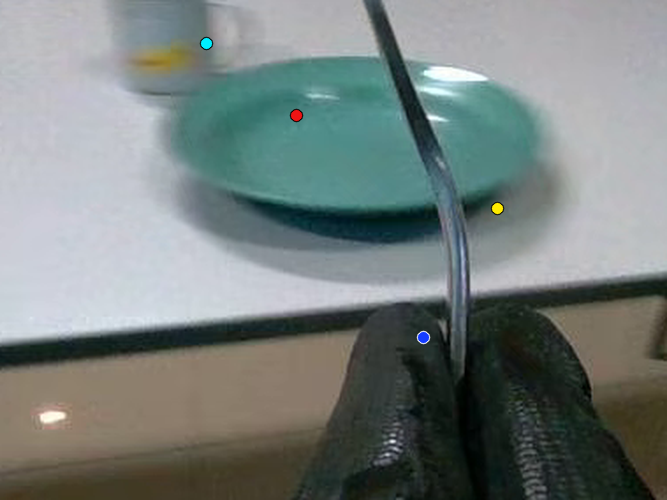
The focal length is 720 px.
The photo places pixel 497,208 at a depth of 16 inches.
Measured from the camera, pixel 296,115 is 19 inches away.
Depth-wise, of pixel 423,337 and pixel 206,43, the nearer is pixel 423,337.
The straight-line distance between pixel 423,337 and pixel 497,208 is 13 inches.
